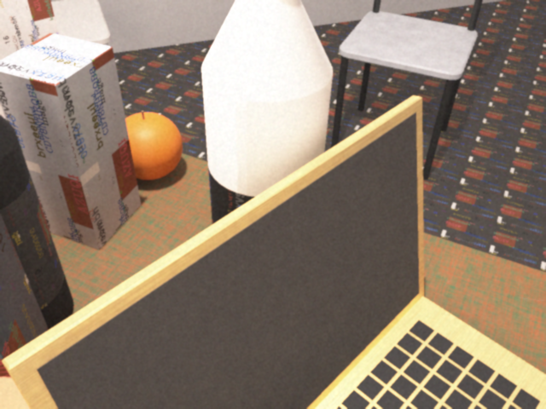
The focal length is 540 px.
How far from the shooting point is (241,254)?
0.307 meters

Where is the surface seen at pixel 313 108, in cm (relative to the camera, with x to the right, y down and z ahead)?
(2.6, -6.2, 34.8)

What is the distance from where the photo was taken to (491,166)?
2.198 meters

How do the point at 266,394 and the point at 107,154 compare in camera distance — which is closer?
the point at 266,394

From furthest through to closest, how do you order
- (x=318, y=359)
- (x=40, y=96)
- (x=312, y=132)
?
(x=40, y=96) → (x=318, y=359) → (x=312, y=132)

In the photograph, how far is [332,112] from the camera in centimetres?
248.5

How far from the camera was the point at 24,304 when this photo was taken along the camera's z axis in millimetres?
395

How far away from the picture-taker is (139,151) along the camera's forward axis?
1.937 ft

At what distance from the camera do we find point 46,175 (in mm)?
509

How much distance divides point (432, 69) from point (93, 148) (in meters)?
1.571

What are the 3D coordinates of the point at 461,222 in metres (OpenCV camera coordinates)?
(0.677, 0.066, 1.939)

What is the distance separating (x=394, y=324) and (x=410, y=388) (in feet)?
0.203

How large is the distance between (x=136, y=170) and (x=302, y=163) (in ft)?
0.948

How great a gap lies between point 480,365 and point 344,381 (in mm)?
115

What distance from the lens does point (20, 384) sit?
9.09 inches

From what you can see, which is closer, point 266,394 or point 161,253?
point 266,394

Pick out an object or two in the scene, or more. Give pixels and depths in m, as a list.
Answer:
- box (72, 135): 0.465 m

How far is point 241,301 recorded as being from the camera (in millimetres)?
318
